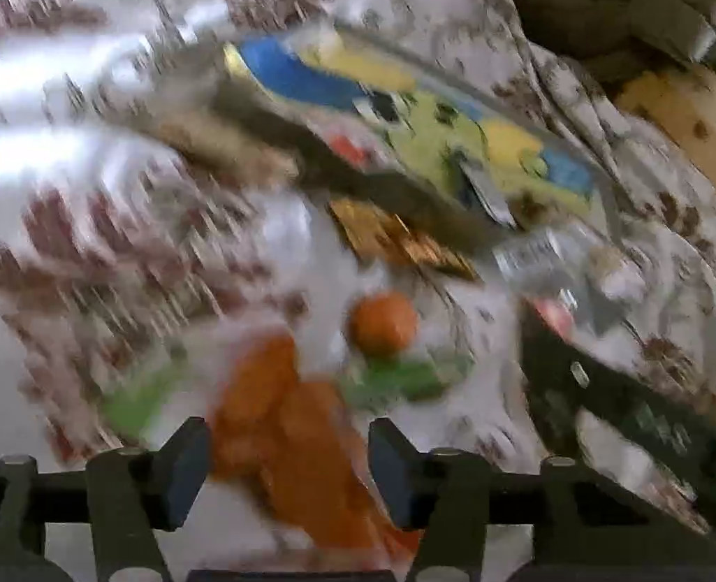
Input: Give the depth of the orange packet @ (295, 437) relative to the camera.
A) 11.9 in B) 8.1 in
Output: B)
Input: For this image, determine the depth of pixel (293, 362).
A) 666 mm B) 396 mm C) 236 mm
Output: C)
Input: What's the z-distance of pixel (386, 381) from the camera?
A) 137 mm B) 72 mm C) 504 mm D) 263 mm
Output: D)
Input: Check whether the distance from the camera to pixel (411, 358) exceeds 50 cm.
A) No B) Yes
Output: A)
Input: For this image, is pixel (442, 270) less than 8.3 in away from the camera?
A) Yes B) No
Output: B)
